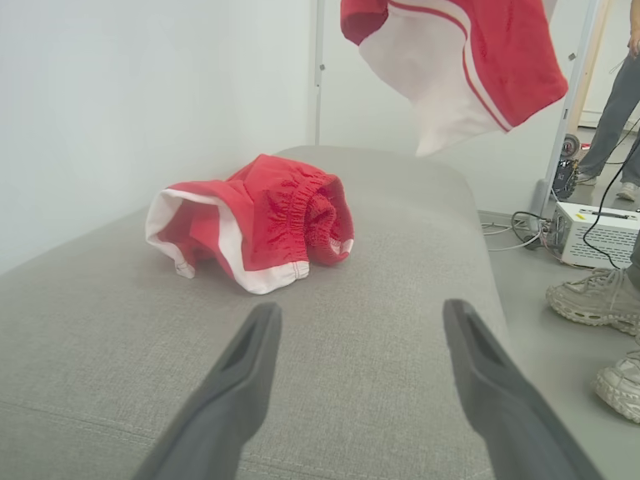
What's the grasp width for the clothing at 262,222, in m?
~0.110 m

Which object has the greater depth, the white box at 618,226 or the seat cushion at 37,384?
the white box

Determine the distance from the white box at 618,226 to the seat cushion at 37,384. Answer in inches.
~56.7 in

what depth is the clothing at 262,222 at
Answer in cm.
~36.2 cm

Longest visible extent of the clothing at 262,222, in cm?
~17.5 cm

